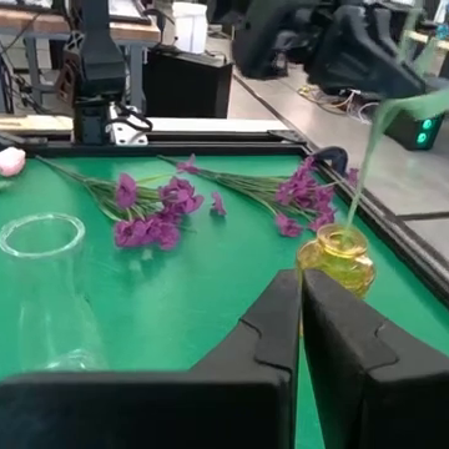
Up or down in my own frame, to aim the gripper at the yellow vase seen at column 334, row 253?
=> It's down in the gripper's frame.
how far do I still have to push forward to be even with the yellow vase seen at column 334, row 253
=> 21.9 cm ahead.
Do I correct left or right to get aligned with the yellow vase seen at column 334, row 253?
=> The answer is right.
